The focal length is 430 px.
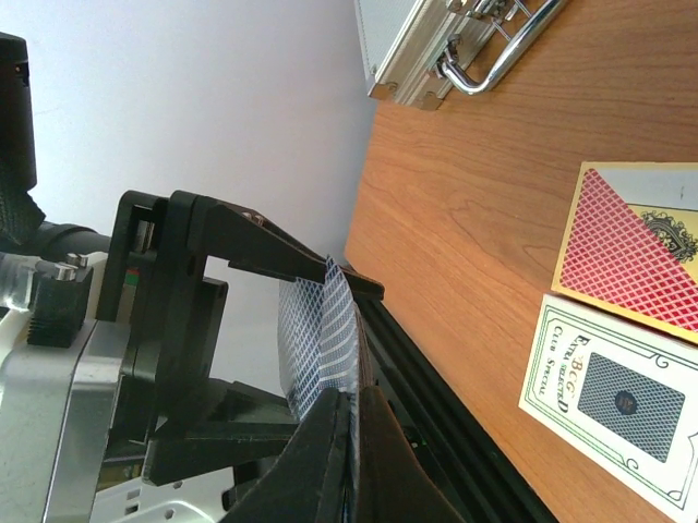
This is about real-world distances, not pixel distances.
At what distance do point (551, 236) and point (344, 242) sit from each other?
0.364m

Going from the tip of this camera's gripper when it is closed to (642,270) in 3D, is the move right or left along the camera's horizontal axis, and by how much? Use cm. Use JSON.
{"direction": "right", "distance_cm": 11.9}

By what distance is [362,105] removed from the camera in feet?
1.693

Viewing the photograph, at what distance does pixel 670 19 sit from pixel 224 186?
431mm

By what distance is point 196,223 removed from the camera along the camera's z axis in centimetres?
15.0

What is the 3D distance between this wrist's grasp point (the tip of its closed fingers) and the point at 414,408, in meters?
0.289

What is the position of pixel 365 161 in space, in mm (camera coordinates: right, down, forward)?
(19, -115, 498)

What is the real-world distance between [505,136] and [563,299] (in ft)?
0.406

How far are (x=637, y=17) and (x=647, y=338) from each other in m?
0.152

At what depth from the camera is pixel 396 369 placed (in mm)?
399

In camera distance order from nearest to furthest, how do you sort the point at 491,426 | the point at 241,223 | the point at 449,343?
the point at 241,223
the point at 491,426
the point at 449,343

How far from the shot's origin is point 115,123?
447 mm

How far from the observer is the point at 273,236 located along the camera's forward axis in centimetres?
15.8

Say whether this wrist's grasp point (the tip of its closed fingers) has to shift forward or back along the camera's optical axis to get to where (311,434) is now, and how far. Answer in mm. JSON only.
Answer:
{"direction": "back", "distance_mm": 24}

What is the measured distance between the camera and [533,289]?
25.1 centimetres

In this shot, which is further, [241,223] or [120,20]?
[120,20]

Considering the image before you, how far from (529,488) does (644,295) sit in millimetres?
139

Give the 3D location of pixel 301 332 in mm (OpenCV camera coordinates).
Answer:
(-18, 28, 165)

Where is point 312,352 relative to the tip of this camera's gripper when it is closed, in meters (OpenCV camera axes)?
(-0.014, -0.001, 0.059)

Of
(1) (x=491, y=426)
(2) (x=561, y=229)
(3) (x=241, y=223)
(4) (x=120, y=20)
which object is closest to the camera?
(3) (x=241, y=223)

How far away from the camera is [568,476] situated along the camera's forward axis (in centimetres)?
22.1

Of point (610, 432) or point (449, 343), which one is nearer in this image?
point (610, 432)

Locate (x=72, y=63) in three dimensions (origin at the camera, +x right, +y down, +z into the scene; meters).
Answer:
(-0.273, -0.194, 0.416)

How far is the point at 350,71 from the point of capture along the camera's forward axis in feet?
1.630

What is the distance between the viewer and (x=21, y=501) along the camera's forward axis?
0.307 feet

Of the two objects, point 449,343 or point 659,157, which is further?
point 449,343
